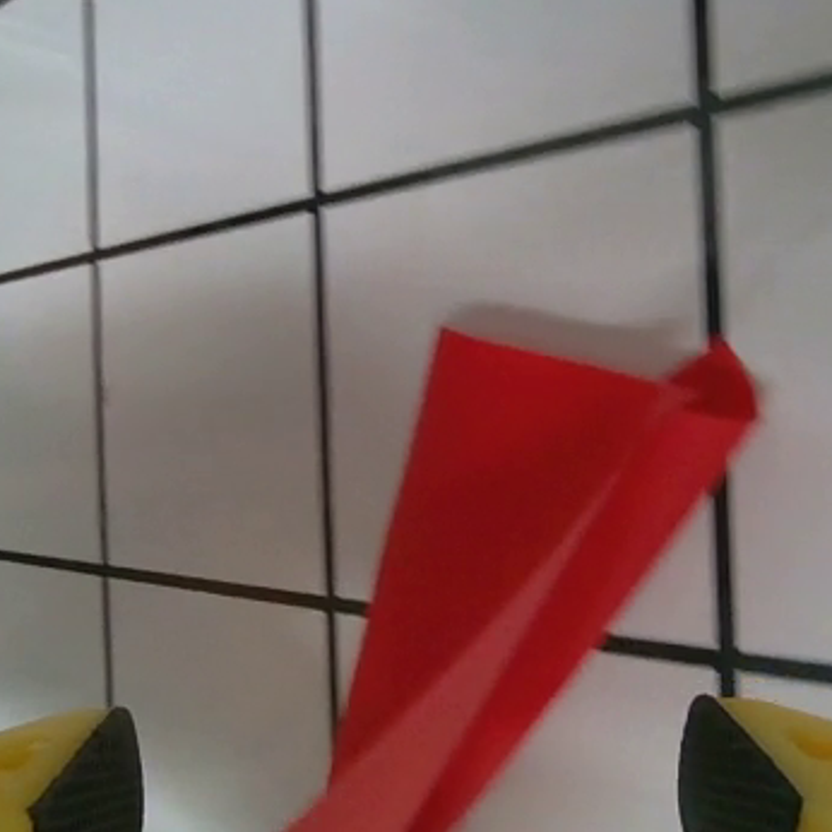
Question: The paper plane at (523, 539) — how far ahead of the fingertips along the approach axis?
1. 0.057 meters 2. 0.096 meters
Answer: 2

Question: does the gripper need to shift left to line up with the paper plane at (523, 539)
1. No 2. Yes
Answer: 1

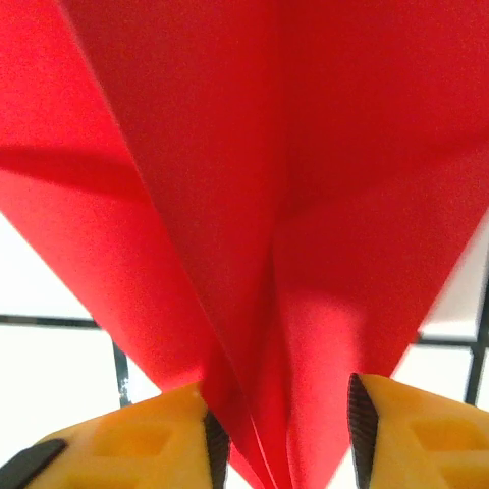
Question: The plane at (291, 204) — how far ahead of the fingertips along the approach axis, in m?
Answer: 0.013 meters.

